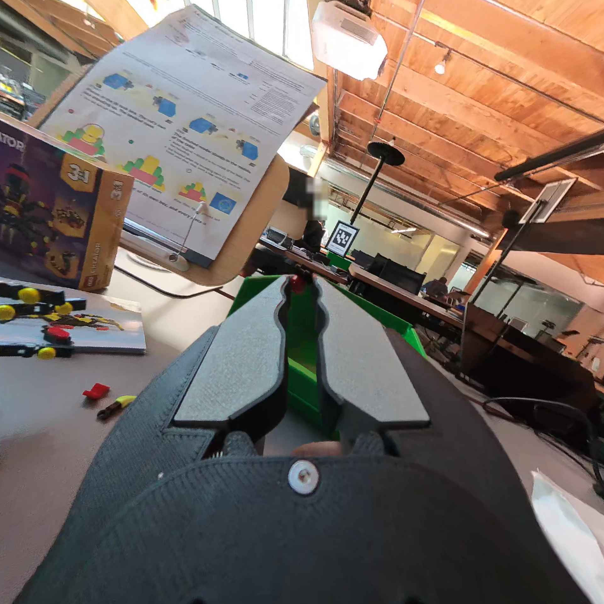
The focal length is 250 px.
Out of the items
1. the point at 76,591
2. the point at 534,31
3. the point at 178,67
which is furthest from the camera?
the point at 534,31

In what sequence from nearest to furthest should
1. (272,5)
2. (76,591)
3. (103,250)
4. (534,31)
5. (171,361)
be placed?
(76,591), (171,361), (103,250), (534,31), (272,5)

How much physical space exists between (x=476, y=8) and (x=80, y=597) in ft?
13.00

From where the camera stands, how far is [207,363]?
80mm

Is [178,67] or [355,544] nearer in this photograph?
[355,544]

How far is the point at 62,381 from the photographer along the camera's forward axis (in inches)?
7.35

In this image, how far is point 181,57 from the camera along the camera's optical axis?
16.40 inches

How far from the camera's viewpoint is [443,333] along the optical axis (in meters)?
1.82

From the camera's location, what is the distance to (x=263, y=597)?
0.04m

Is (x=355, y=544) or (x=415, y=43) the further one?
(x=415, y=43)

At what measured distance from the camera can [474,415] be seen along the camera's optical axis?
0.07 m

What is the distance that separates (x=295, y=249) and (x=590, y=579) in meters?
2.06

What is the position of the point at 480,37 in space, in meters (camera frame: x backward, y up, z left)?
(-2.411, 2.496, -1.695)

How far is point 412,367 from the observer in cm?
7.9

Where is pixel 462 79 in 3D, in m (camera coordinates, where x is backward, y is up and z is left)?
(-3.312, 2.880, -2.095)

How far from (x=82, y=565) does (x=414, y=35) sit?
4.59 metres

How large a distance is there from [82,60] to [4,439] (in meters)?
7.97

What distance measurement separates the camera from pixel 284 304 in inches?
4.30

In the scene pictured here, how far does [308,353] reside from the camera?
40.6 cm

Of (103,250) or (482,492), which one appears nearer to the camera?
(482,492)

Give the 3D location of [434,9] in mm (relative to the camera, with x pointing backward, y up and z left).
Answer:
(-2393, 2733, -1242)

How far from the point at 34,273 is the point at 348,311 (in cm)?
36.3

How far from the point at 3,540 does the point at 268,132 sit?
477 mm
